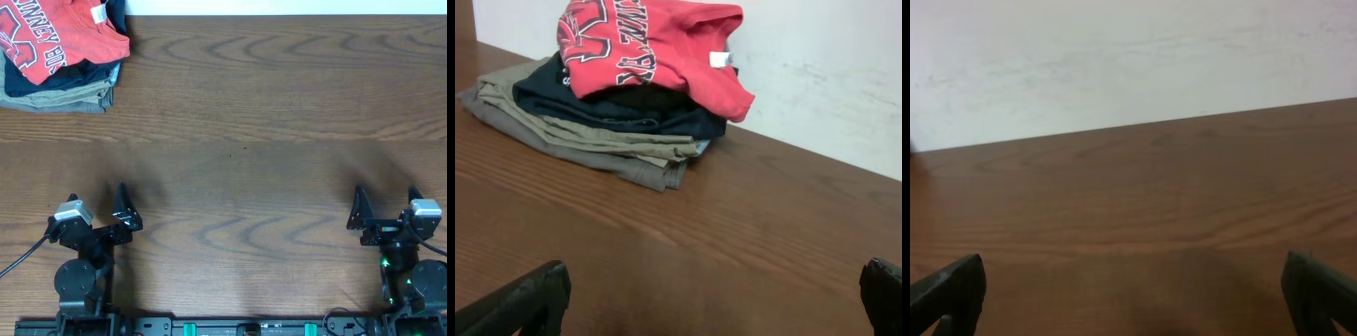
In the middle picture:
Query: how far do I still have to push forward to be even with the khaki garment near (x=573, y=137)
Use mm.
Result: 285 millimetres
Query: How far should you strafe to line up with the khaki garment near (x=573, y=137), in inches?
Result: 7.0 inches left
